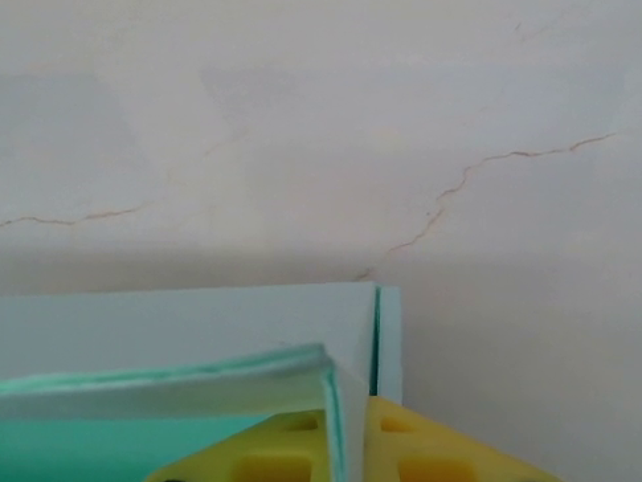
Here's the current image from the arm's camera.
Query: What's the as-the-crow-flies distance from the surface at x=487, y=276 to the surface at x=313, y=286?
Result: 7.0 centimeters
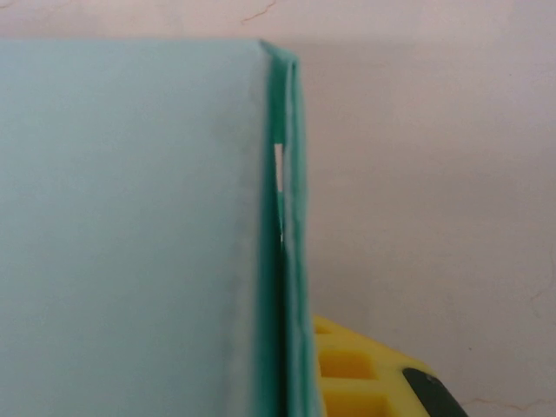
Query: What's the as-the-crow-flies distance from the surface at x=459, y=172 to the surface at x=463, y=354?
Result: 6.4 centimeters
